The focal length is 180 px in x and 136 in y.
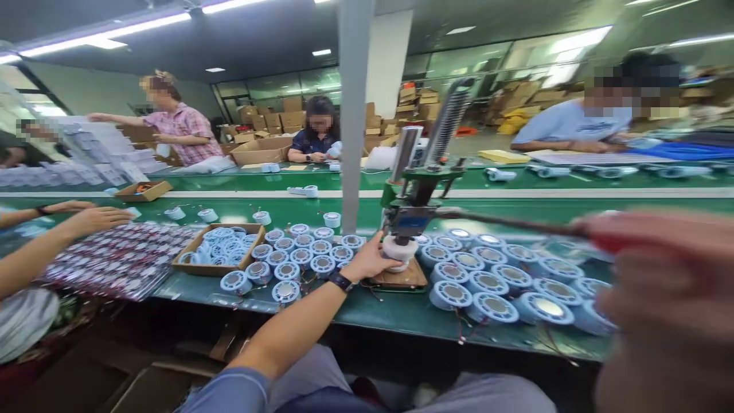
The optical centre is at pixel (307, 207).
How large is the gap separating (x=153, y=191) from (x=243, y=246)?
897 millimetres

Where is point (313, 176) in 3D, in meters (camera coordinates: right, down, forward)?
(0.037, -0.259, 1.135)

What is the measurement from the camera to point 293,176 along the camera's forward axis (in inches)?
46.42

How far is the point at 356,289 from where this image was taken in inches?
16.64

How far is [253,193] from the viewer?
95.3 cm

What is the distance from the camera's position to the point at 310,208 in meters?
0.902

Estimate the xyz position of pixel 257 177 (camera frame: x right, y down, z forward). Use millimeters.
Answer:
(-380, -302, 1346)

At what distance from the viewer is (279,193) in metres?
0.893

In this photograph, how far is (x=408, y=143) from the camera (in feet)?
0.986

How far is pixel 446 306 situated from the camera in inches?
14.05

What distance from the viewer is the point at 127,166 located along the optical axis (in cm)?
122.9

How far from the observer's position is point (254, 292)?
1.465 feet

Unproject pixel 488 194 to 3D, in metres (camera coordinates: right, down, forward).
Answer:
(0.289, -0.029, 0.288)

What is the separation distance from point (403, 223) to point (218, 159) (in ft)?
4.977
